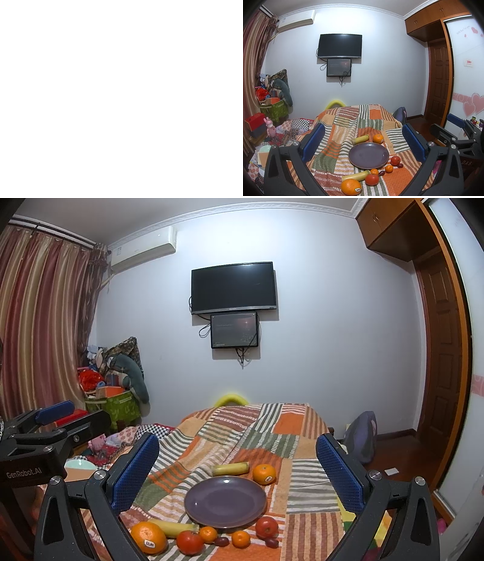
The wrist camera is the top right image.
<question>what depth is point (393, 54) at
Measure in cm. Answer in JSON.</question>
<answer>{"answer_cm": 159.4}</answer>
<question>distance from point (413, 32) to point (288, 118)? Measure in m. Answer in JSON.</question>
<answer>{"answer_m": 3.099}</answer>
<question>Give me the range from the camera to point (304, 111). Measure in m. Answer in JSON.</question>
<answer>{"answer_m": 1.420}</answer>
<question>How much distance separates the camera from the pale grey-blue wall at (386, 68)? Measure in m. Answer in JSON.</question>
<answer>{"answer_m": 1.615}</answer>
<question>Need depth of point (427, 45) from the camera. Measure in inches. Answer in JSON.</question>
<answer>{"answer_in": 65.5}</answer>
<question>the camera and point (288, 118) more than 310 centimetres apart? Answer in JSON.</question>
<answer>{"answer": false}</answer>
